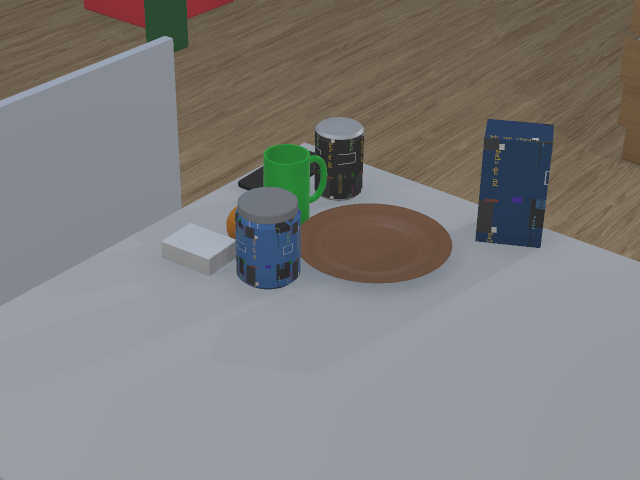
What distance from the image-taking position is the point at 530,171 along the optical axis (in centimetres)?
170.0

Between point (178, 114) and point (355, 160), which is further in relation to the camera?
point (178, 114)

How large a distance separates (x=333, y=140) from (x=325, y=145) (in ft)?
0.056

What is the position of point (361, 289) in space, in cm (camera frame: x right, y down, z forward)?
(5.6, 6.7, 165.8)

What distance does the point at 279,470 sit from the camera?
1.339 meters

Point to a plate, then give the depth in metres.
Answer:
(374, 243), 1.756 metres

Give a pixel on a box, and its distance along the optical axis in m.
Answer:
(514,182), 1.713 m

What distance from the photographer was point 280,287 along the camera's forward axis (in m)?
1.656

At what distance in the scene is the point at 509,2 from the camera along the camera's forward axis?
4.624 metres

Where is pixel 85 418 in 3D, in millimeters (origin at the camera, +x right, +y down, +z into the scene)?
(-271, 206, 1413)

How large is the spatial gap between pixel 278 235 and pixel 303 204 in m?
0.173

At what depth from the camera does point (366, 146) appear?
354.0 cm

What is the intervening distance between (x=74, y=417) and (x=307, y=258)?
42.8cm

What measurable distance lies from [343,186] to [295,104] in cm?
196.4

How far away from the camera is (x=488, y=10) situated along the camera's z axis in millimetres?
4544

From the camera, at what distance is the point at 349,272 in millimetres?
1674

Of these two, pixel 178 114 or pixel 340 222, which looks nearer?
pixel 340 222

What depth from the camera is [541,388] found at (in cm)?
147.2

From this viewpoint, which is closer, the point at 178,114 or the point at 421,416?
the point at 421,416
